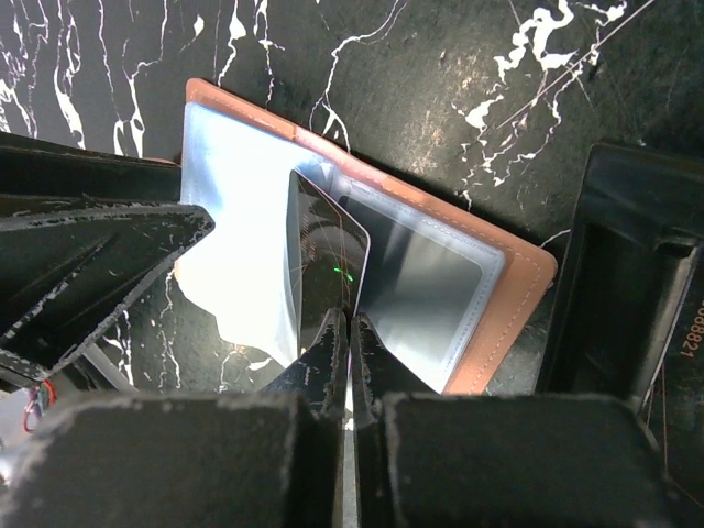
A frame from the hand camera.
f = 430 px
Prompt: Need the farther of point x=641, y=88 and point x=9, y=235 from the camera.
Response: point x=9, y=235

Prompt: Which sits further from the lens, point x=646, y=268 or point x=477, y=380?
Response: point x=477, y=380

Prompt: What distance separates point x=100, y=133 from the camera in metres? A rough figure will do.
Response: 0.23 m

